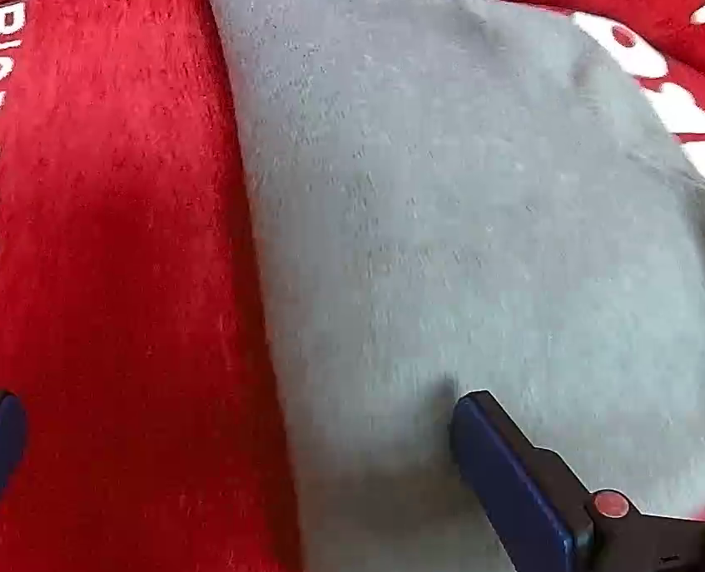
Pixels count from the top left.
Which one is closer up, pixel (124,33) or the grey cloth seen at (467,212)?
the grey cloth seen at (467,212)
Report the depth value at pixel (465,337).
about 5.2 inches
Distance of the red cover seen at (84,328) from the lens?
about 6.2 inches
I want to know how far pixel (29,159) is from the camera.
about 7.3 inches
Pick the nearer of pixel (218,333) and pixel (316,513).
pixel (316,513)
